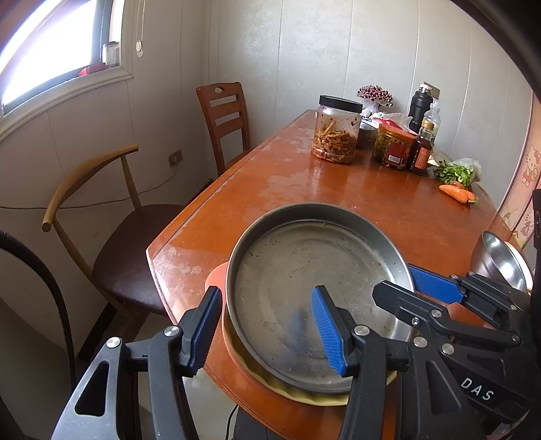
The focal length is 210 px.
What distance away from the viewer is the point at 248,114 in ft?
3.875

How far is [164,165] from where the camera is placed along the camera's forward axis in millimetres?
1012

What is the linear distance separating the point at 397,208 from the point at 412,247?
0.094 metres

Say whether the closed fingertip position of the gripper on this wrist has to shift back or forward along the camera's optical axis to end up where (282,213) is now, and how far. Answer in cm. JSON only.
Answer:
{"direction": "forward", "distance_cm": 2.9}

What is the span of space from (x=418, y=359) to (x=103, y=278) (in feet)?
2.481

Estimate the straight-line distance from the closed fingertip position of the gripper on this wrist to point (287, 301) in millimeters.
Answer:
19

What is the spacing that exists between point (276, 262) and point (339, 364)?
0.094 meters

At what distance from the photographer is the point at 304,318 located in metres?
0.133

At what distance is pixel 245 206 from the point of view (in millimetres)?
271

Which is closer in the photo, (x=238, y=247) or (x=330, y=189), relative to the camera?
(x=238, y=247)

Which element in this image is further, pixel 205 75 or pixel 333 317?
pixel 205 75

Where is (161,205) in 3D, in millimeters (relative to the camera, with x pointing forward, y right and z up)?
(786, -449, 129)

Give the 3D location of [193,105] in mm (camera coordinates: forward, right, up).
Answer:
(1054, -471, 821)

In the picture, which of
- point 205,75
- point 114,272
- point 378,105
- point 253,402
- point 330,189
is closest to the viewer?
point 253,402

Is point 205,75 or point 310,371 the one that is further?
point 205,75

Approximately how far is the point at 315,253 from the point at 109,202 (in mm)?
896

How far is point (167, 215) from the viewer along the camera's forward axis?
0.743 meters

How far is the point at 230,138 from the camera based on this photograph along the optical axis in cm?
130.1

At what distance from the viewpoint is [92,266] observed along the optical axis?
643mm

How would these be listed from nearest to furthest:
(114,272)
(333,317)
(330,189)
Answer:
(333,317), (330,189), (114,272)

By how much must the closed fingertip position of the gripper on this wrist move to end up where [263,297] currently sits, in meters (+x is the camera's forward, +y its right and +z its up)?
(0.005, -0.003, -0.006)

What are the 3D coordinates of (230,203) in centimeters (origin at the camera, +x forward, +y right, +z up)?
(27.5, -5.1, 4.4)

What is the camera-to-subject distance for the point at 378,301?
12.4 cm

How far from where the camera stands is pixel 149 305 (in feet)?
1.603

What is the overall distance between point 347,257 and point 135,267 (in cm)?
63.1

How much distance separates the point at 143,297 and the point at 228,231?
1.449ft

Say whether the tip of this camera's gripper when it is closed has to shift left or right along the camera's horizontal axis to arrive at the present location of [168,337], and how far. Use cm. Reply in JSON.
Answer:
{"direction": "left", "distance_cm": 4.0}
